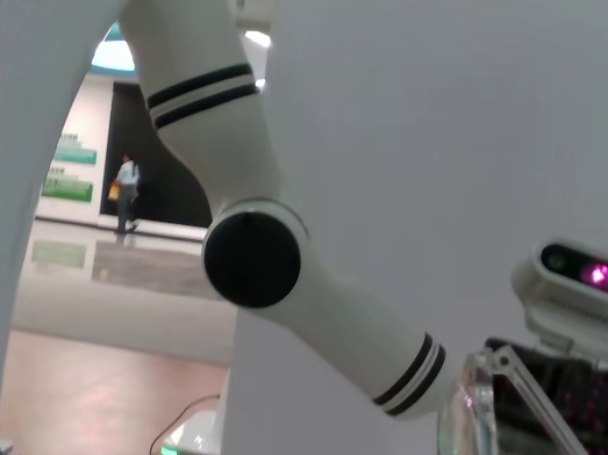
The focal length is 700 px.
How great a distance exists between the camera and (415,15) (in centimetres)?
71.4

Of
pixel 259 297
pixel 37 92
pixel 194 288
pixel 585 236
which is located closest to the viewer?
pixel 37 92

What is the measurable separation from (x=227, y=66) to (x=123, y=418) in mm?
2220

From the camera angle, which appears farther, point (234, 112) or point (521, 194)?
point (521, 194)

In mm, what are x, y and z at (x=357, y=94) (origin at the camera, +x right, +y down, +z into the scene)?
(56, -139, 733)

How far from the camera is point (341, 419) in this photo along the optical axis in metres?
0.765

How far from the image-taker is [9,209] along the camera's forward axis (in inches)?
11.00

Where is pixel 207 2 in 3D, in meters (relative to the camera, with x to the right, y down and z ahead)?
(-0.056, -0.130, 0.405)

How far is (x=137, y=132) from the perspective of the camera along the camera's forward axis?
4.886m

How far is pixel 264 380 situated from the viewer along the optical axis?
0.783m

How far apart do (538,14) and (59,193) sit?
473.7cm

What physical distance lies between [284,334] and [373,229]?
155 millimetres

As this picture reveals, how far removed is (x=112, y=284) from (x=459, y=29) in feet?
11.348

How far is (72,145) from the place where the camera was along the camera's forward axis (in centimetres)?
496.8

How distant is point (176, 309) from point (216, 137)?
332.1cm

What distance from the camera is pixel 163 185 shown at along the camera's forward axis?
15.932 feet

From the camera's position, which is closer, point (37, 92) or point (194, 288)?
point (37, 92)

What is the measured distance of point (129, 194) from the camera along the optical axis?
15.628ft

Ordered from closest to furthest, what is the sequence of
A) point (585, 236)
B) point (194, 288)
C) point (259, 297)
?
point (259, 297), point (585, 236), point (194, 288)

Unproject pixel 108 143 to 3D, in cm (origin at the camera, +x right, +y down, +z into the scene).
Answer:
(-136.5, -59.1, 494.0)

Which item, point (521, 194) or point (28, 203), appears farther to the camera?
point (521, 194)

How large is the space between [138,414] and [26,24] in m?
2.368

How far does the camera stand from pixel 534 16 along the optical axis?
0.688 meters
